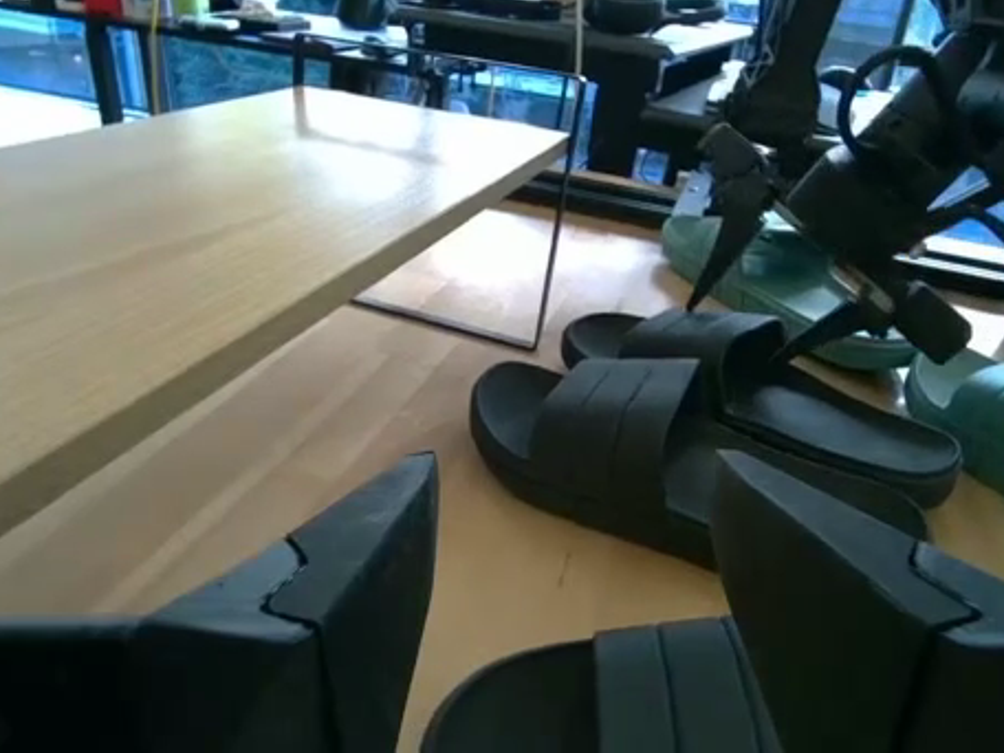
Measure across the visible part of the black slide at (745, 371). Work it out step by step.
Actual size ~ 23.8 cm
Edge pixels: (601, 312), (960, 459)
Size in pixels = sqrt((960 - 601)**2 + (459 - 312)**2) = 388 px
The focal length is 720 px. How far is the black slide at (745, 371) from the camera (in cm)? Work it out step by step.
Depth = focal length * actual size / size in pixels = 720 * 23.8 / 388 = 44.2 cm
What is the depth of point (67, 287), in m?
0.204
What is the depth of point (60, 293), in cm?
20.0
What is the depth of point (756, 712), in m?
0.212
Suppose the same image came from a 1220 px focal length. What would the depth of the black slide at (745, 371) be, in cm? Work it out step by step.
Depth = focal length * actual size / size in pixels = 1220 * 23.8 / 388 = 74.8 cm
